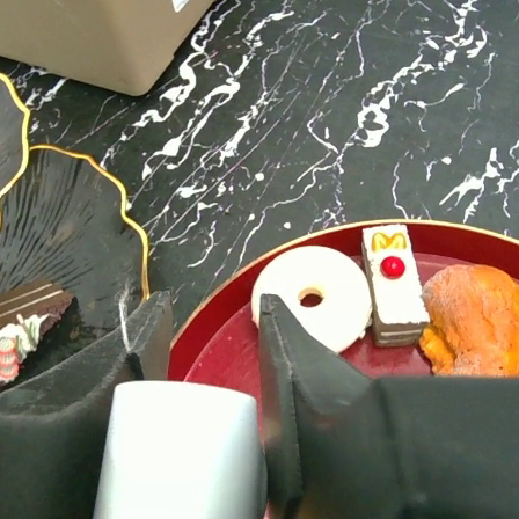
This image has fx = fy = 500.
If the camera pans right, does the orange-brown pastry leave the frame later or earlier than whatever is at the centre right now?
later
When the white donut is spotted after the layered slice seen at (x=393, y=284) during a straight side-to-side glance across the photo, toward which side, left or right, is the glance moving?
left
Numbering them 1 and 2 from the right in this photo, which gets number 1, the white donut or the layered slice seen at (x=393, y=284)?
the layered slice
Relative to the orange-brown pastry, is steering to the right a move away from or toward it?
toward
